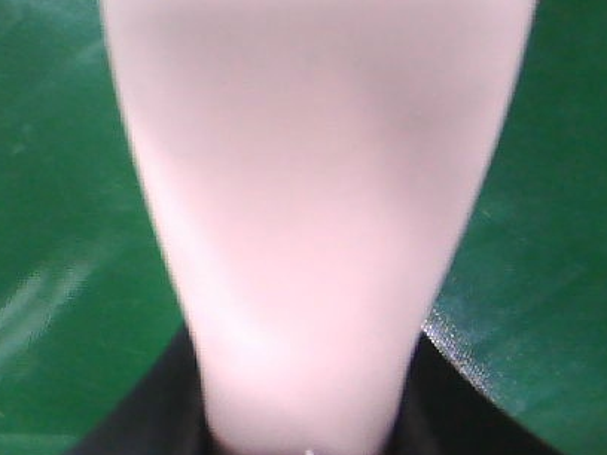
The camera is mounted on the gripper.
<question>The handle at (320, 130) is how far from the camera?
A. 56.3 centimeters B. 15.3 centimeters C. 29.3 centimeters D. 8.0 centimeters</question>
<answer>D</answer>
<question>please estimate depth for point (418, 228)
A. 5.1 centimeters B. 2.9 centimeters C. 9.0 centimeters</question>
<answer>C</answer>
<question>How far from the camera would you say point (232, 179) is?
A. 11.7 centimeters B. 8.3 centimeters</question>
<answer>B</answer>
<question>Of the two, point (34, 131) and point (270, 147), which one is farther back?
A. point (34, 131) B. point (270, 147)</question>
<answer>A</answer>
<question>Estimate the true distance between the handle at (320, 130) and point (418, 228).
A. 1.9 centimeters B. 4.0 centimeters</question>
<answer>A</answer>
